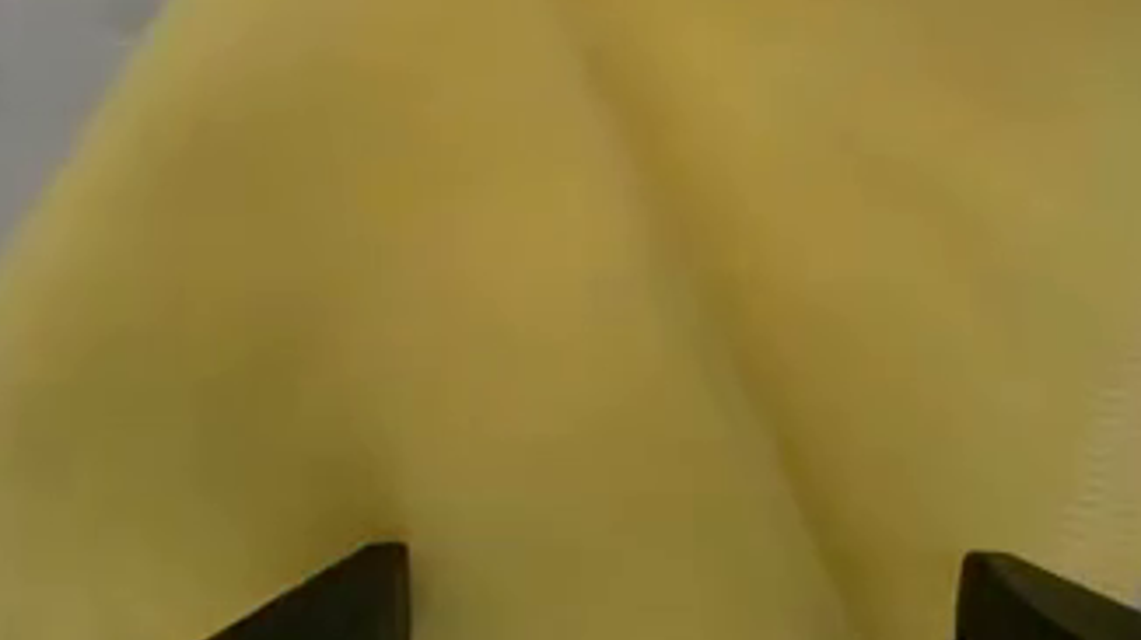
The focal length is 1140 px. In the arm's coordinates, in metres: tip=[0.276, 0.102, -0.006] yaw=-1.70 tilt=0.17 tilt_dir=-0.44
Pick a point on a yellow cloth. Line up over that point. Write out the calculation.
Yellow cloth: at (582, 326)
Going straight down, the gripper lands at: (684, 578)
Offset right in the image ≈ -0.010 m
Offset up in the image ≈ 0.026 m
Image right, in the arm's axes = (cos(yaw), sin(yaw)) = (cos(-1.70), sin(-1.70)) = (-0.129, -0.992)
Image up, in the arm's axes = (-sin(yaw), cos(yaw)) = (0.992, -0.129)
Move = offset right × image right + offset up × image up = -0.010 × (-0.129, -0.992) + 0.026 × (0.992, -0.129) = (0.027, 0.007) m
Goal = tip + move = (0.276, 0.102) + (0.027, 0.007) = (0.303, 0.109) m
Length of the move = √(0.027² + 0.007²) = 0.028 m
Lined up before moving (within 0.02 m)? 0.028 ≥ 0.02, so no
